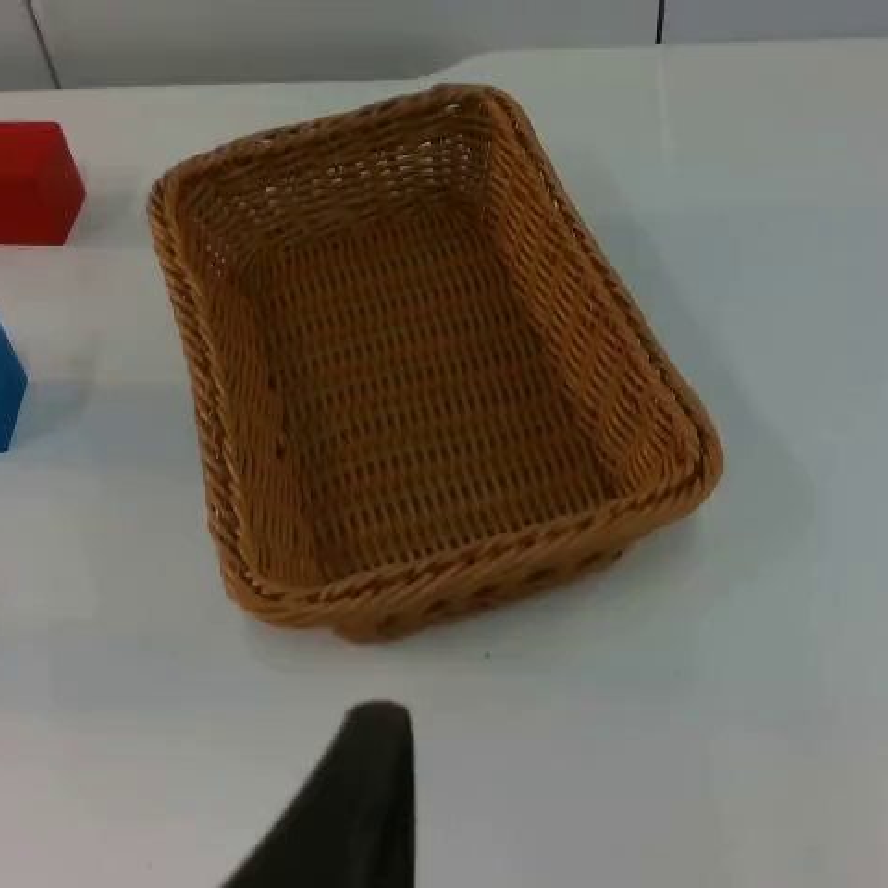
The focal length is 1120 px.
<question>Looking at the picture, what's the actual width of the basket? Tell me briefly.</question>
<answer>About 7.4 inches, judging by the image.</answer>
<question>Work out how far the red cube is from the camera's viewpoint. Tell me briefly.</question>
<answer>I'd estimate 23.3 inches.</answer>
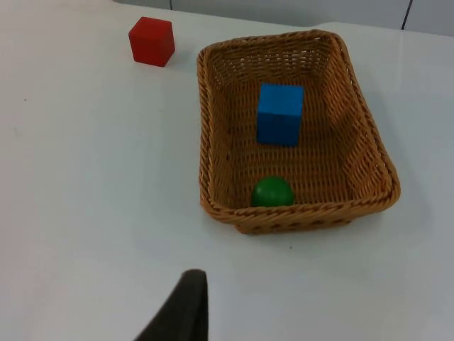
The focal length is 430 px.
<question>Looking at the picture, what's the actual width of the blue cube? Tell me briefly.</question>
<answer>About 1.9 inches, judging by the image.</answer>
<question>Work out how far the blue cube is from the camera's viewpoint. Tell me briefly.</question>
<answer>I'd estimate 19.1 inches.</answer>
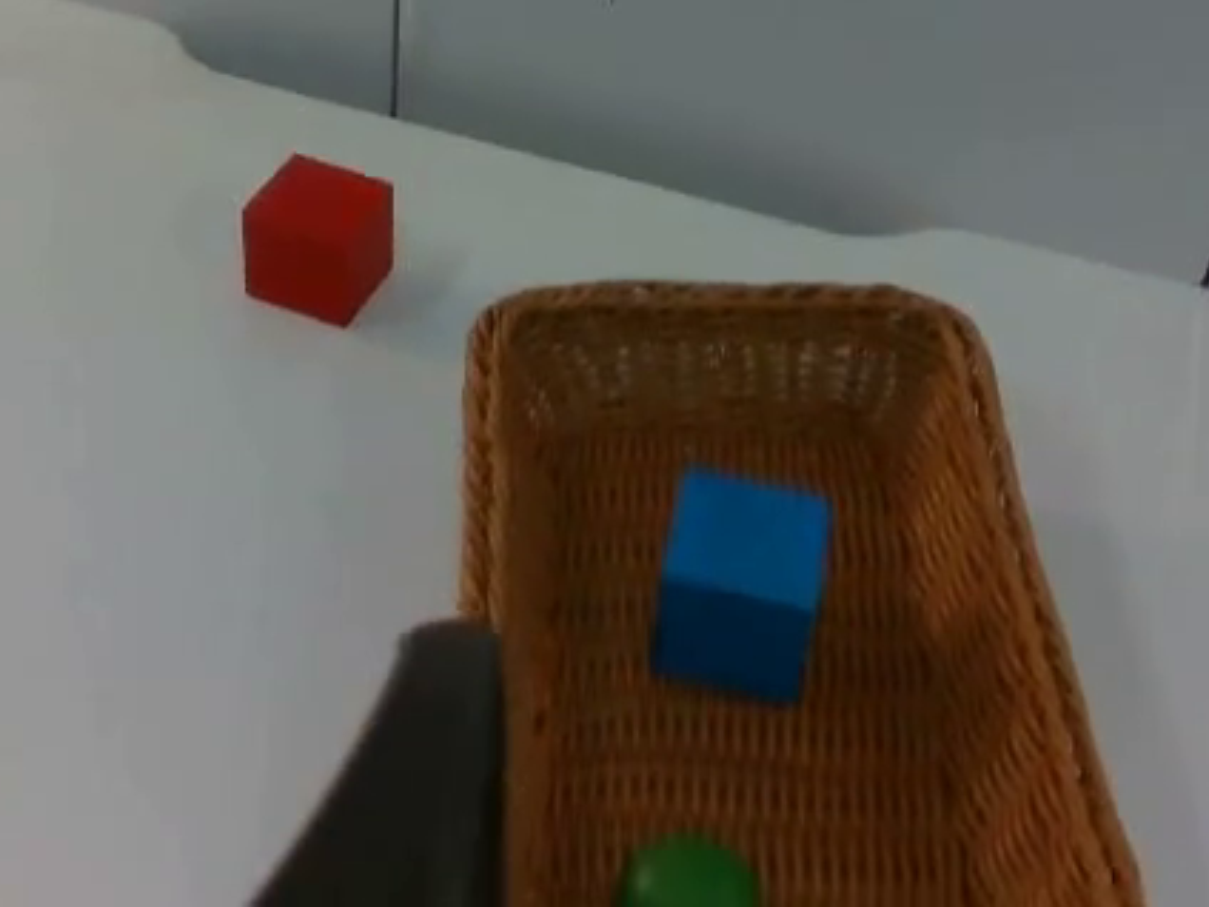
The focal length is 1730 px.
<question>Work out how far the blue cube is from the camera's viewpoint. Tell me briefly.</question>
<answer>I'd estimate 21.7 inches.</answer>
